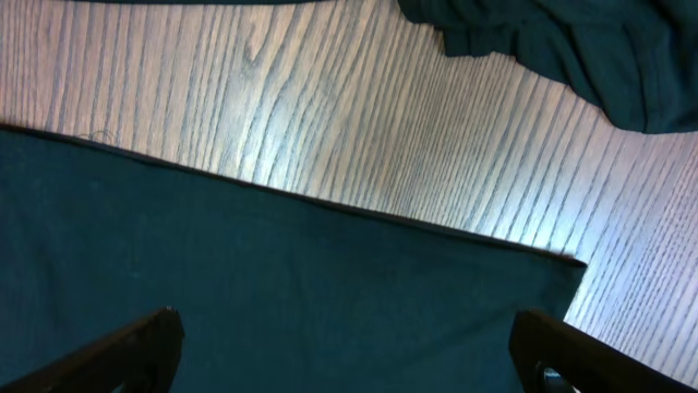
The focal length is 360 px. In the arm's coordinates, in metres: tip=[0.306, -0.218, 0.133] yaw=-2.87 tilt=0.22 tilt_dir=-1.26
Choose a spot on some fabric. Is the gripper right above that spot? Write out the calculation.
Fabric: pixel (333, 299)
Spot straight below the gripper: (348, 203)
Gap right in the image ~ -0.011 m
Gap up in the image ~ -0.069 m
Image right, in the arm's axes = (cos(yaw), sin(yaw)) = (cos(-2.87), sin(-2.87)) = (-0.963, -0.268)
Image up, in the arm's axes = (-sin(yaw), cos(yaw)) = (0.268, -0.963)
Move = gap right * image right + gap up * image up = -0.011 * (-0.963, -0.268) + (-0.069) * (0.268, -0.963) = (-0.008, 0.069) m
Goal = tip + move = (0.306, -0.218) + (-0.008, 0.069) = (0.298, -0.149) m
Length of the move = sqrt((-0.008)**2 + 0.069**2) = 0.069 m
Lined up (within 0.02 m)? 0.069 >= 0.02, so no
